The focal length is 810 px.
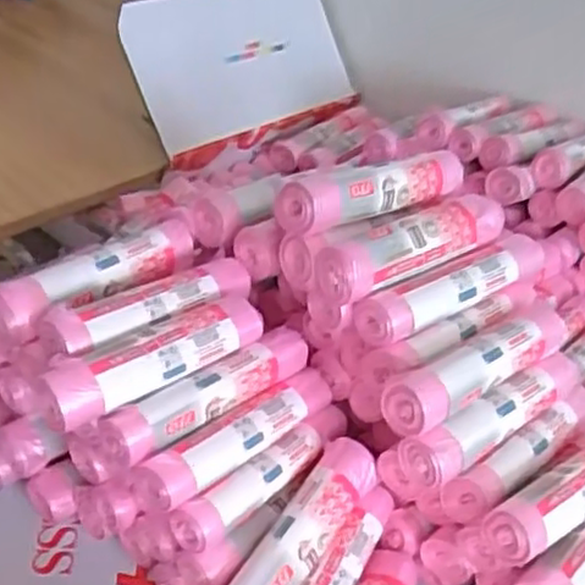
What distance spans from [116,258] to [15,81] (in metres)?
0.448

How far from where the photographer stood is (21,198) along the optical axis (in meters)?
0.619

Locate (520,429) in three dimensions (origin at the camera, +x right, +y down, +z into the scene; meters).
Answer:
(0.119, 0.072, 0.420)

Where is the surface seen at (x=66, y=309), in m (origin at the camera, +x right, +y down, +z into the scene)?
(-0.108, 0.008, 0.385)

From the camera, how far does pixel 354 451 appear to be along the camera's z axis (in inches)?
16.76

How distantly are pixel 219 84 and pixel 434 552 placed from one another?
505 millimetres

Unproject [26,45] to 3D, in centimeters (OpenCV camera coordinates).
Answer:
(-27.9, -25.6, 86.3)

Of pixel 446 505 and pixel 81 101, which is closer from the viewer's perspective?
pixel 446 505

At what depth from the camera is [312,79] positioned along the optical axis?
0.810m

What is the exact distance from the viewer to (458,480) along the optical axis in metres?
0.393

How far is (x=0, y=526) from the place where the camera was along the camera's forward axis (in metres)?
0.451

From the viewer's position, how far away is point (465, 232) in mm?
438

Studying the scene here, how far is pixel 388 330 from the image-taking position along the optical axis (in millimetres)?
397

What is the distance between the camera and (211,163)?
0.747 meters

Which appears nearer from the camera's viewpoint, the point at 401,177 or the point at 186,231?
the point at 401,177

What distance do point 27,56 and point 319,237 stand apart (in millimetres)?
563

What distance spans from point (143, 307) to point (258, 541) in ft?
0.434

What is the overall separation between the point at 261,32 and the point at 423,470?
492 millimetres

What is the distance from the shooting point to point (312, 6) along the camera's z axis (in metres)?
0.751

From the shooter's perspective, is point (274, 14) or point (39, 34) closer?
point (274, 14)

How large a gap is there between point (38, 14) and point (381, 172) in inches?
25.05

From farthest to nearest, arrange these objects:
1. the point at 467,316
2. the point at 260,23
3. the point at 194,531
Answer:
1. the point at 260,23
2. the point at 467,316
3. the point at 194,531

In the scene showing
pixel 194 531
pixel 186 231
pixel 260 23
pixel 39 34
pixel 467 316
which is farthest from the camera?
pixel 39 34
